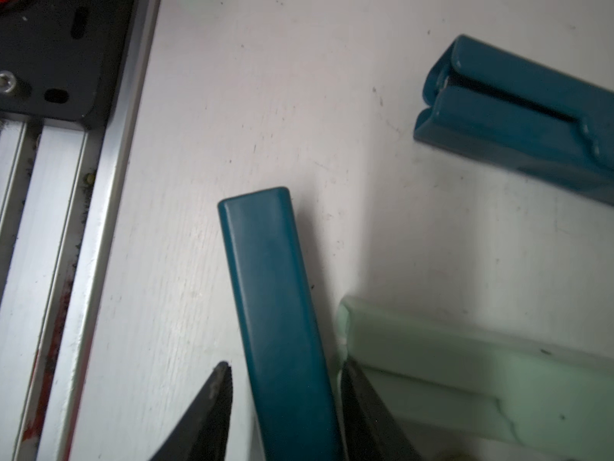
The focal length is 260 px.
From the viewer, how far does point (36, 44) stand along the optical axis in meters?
0.103

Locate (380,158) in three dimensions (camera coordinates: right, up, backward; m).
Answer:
(0.035, 0.032, -0.128)

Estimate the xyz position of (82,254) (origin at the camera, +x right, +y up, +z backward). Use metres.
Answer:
(-0.103, -0.010, -0.110)

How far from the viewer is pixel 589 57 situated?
145mm

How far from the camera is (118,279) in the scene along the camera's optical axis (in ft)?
0.364

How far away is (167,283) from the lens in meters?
0.113

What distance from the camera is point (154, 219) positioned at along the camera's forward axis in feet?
0.376

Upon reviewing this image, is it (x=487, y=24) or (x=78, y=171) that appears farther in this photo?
(x=487, y=24)

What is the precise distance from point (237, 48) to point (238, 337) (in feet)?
0.427

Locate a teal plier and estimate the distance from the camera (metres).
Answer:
(270, 279), 0.086 metres

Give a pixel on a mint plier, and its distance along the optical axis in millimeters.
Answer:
[477, 379], 96 millimeters

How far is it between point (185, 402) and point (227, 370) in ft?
0.132

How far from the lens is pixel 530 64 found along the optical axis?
11.1 cm

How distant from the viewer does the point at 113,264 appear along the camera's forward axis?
111 mm

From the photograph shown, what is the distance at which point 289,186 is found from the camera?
12.2 centimetres

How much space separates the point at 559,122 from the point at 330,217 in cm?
9.9

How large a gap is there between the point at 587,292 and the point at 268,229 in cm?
15.3

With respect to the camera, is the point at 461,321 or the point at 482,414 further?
the point at 461,321

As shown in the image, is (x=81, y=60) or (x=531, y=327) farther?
(x=531, y=327)
